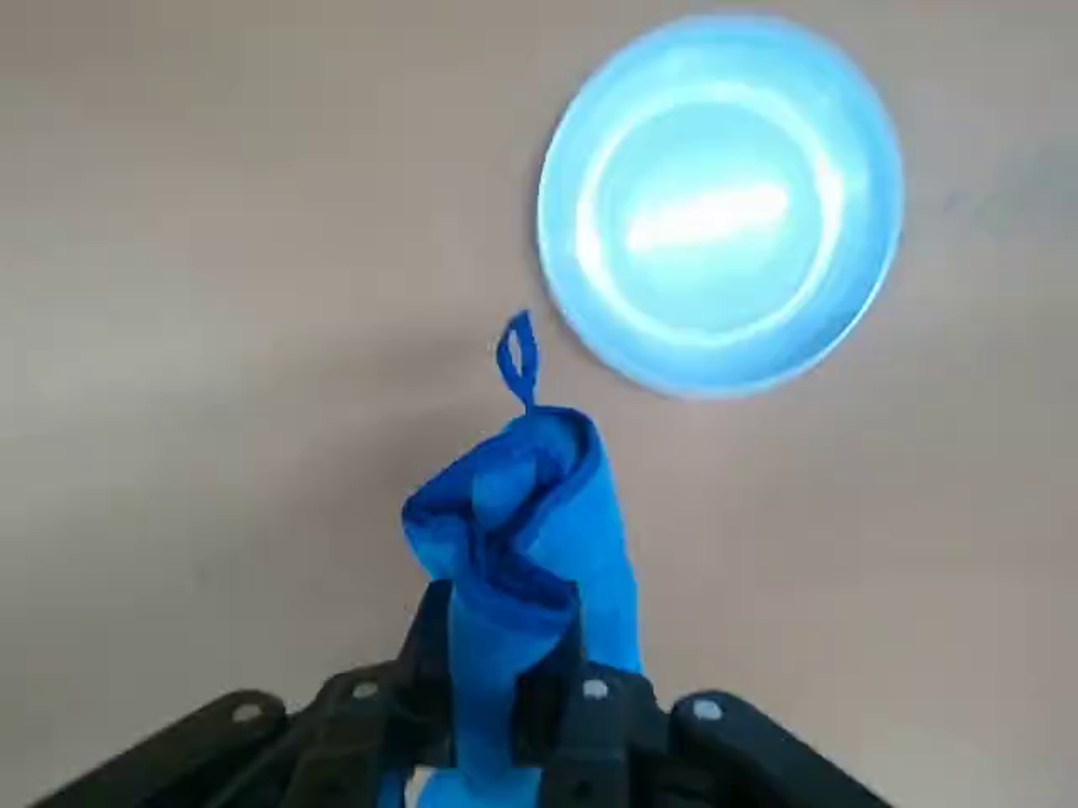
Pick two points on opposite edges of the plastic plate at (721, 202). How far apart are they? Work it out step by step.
Real span ≈ 19.8 cm
Opposite edges: (537, 196), (902, 218)
Span in pixels = sqrt((902 - 537)^2 + (218 - 196)^2) = 366 px
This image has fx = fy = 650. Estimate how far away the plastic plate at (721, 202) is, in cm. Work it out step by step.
Depth = focal length * real span / span in pixels = 650 * 19.8 / 366 = 35.2 cm
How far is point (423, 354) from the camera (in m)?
0.387
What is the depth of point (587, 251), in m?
0.365
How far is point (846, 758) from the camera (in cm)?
43.8
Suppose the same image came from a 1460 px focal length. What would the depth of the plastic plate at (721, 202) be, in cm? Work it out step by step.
Depth = focal length * real span / span in pixels = 1460 * 19.8 / 366 = 79.0 cm
